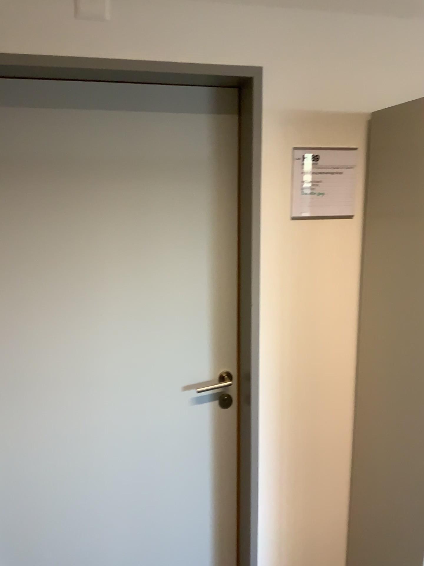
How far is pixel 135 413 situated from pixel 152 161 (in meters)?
0.85

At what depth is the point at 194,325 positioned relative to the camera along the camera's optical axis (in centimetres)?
162

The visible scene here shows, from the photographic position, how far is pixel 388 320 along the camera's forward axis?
1414mm

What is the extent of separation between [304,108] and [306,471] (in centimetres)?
122

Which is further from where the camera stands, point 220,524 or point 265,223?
point 220,524

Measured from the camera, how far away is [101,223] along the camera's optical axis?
58.7 inches

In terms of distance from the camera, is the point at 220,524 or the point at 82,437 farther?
the point at 220,524

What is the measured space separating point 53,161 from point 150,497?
1.20 m

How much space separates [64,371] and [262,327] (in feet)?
2.18

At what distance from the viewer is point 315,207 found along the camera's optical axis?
1.50m

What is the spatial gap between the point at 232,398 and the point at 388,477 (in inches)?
22.0

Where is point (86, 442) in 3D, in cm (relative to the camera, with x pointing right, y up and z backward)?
(-42, -56, -160)

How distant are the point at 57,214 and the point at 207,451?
978 mm

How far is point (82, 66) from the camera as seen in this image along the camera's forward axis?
1.30 metres

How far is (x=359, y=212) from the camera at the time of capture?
1507mm

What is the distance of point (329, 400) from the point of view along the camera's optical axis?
163 cm

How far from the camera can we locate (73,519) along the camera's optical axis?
1.64 m

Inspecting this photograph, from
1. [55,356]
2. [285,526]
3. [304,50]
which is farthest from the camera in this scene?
[285,526]

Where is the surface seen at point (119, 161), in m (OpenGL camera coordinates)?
(-0.29, 0.36, -1.47)

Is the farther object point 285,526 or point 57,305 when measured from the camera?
point 285,526

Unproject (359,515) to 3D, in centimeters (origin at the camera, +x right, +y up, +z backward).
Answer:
(51, -82, -162)

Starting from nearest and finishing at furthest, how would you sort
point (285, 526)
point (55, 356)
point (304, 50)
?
point (304, 50) → point (55, 356) → point (285, 526)

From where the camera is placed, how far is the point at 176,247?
1.56 meters
